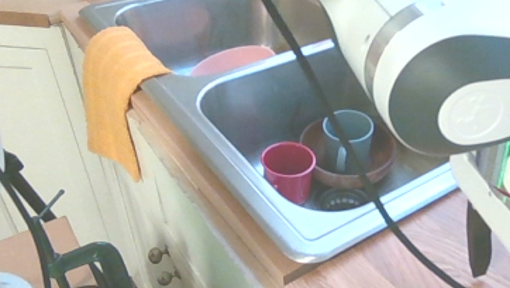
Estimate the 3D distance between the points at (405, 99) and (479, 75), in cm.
4.4
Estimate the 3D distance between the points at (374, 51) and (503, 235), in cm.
21.5
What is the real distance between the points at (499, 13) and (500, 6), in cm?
0.4
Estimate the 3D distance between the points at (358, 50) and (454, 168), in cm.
21.2
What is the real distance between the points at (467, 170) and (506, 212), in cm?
6.8
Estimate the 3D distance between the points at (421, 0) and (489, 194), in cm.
20.5
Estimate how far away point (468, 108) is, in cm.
32.7
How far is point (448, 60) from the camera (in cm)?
31.6
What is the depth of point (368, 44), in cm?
37.1
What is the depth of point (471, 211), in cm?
54.0
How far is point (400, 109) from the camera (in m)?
0.334
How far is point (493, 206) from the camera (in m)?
0.479
